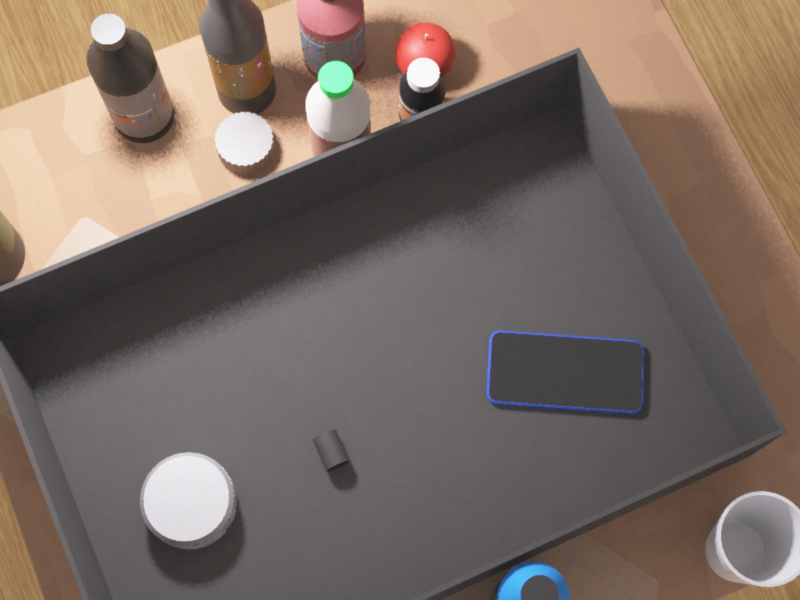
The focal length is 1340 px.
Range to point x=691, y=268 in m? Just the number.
1.2
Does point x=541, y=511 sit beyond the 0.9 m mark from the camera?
yes
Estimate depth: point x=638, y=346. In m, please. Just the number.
1.3
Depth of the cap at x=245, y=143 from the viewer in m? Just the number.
1.3
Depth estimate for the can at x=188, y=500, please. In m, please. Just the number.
1.2
